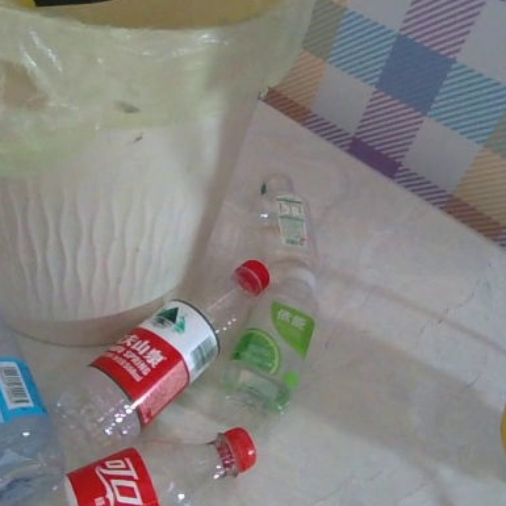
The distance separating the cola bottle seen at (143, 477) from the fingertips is 27.0 cm.
